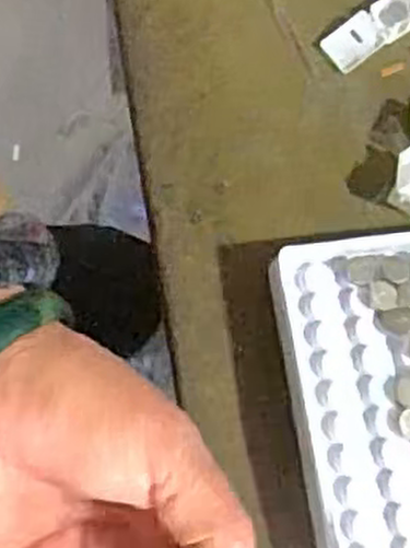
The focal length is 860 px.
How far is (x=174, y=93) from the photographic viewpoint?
1.266ft

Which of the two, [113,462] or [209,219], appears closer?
[113,462]

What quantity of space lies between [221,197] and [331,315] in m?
0.074

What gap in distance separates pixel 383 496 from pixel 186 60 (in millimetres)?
207

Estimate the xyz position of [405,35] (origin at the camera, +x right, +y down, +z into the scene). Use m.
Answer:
(0.096, -0.114, 0.399)

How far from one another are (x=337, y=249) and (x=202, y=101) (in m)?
0.098

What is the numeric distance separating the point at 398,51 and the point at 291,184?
8.8 centimetres

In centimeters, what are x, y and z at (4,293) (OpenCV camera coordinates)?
(-6.2, 0.6, 26.9)

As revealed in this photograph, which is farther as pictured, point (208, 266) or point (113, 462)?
point (208, 266)

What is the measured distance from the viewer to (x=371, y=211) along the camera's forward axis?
376 mm

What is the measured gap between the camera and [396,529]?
12.46 inches

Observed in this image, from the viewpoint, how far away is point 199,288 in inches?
14.11

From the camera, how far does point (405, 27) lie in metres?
0.399

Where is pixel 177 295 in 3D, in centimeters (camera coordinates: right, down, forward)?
(-1.1, 0.9, 35.6)

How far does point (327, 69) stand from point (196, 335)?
0.141 meters

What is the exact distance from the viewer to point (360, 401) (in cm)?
32.9

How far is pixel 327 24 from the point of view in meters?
0.402

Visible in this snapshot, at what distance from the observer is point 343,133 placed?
1.270 feet

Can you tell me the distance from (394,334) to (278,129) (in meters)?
0.110

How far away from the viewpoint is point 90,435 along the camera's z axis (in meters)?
0.250
